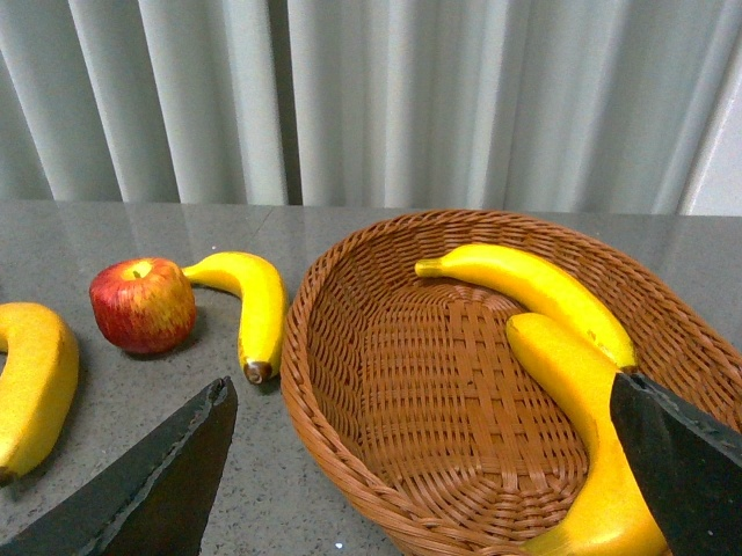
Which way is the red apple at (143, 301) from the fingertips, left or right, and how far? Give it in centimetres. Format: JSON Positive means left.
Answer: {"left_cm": 17.2}
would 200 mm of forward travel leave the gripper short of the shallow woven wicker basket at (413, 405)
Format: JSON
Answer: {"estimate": false}
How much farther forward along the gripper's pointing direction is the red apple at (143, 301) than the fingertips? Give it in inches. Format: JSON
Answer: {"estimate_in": 7.9}
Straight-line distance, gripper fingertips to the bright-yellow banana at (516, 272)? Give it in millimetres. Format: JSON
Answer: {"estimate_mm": 308}
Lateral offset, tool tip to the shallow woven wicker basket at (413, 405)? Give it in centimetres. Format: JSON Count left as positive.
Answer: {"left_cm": -1.8}
